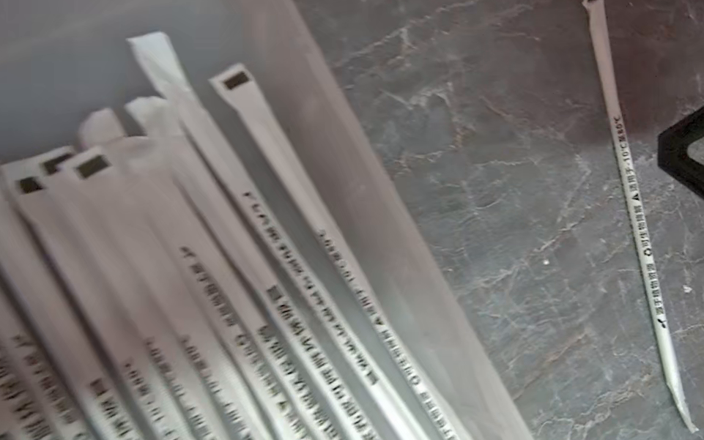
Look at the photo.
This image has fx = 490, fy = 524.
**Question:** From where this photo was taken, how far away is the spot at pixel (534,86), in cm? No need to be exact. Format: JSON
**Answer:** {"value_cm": 26}

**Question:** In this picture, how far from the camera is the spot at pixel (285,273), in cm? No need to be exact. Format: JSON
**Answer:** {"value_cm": 21}

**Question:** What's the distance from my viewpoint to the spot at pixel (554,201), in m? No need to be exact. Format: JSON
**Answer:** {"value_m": 0.25}

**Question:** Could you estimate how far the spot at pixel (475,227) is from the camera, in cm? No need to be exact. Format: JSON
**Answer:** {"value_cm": 24}

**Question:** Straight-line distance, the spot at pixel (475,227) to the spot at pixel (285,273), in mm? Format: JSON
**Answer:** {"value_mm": 94}

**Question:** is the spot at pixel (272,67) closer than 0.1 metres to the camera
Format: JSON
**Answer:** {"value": false}

